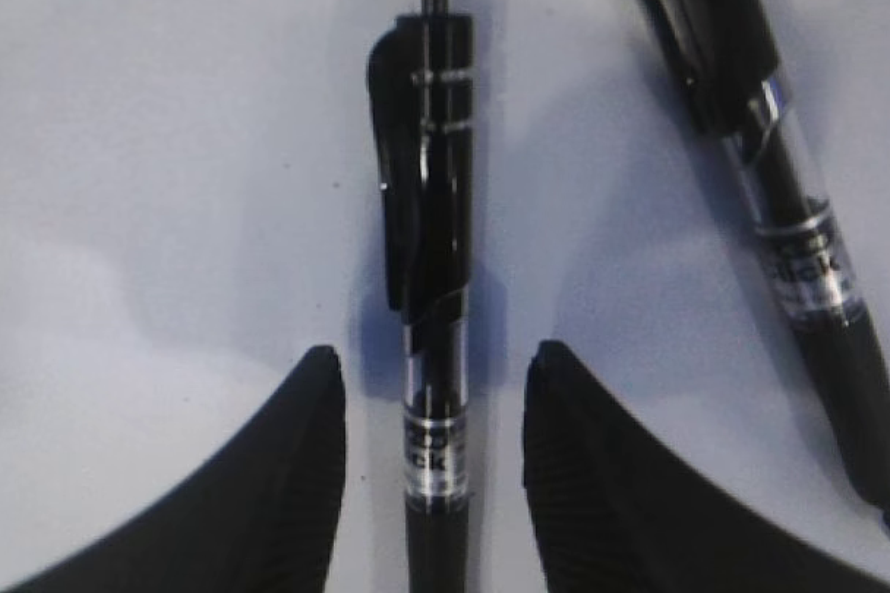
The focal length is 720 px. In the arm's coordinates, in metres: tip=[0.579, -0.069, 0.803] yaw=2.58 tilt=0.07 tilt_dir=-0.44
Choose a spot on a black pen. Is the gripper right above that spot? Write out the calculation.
Black pen: at (432, 242)
Where the gripper would land: (429, 364)
Error right in the picture ≈ 0.001 m
Error up in the picture ≈ 0.023 m
Picture right, in the arm's axes = (cos(yaw), sin(yaw)) = (cos(2.58), sin(2.58)) = (-0.846, 0.533)
Picture up, in the arm's axes = (-sin(yaw), cos(yaw)) = (-0.533, -0.846)
Move = error right × picture right + error up × picture up = 0.001 × (-0.846, 0.533) + 0.023 × (-0.533, -0.846) = (-0.013, -0.019) m
New position = tip + move = (0.579, -0.069) + (-0.013, -0.019) = (0.566, -0.088) m
Distance to move = √((-0.013)² + (-0.019)²) = 0.023 m
Lined up (within 0.02 m)? 0.023 ≥ 0.02, so no
